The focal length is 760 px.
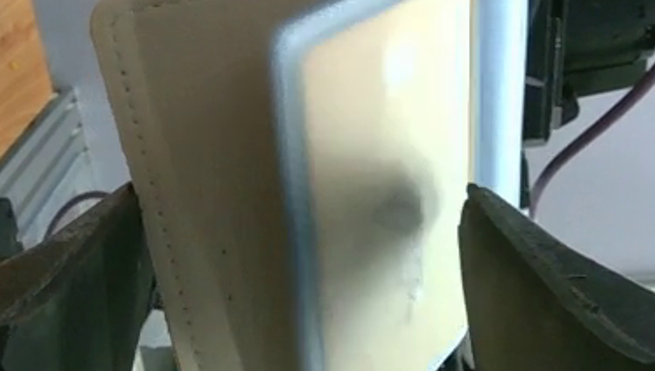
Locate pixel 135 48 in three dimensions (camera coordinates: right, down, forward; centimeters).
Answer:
(-2.9, -2.1, 11.2)

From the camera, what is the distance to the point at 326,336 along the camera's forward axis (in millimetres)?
142

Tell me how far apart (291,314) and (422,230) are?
0.034m

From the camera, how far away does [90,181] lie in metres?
0.850

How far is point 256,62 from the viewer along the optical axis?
0.394 feet

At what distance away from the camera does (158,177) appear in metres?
0.122

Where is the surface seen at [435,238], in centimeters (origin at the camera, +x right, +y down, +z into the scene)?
(2.3, 1.1, 16.2)

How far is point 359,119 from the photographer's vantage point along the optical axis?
13.2cm

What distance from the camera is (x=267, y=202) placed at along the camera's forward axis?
0.130 metres

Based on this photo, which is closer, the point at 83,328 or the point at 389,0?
the point at 83,328

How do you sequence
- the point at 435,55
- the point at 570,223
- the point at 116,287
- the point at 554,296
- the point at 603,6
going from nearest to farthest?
the point at 554,296
the point at 116,287
the point at 435,55
the point at 603,6
the point at 570,223

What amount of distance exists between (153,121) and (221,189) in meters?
0.017

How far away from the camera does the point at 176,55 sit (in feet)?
0.378

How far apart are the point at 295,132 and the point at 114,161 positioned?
0.774 metres

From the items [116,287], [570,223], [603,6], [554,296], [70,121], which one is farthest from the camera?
[570,223]

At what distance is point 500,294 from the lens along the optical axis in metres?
0.122

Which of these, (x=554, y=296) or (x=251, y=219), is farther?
(x=251, y=219)

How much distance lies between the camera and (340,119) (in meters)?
0.128

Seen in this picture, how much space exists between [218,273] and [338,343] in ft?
0.092

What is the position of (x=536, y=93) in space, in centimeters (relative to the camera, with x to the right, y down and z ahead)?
(7.8, -3.4, 28.0)

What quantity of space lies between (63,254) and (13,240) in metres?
0.573

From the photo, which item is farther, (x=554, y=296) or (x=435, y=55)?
(x=435, y=55)
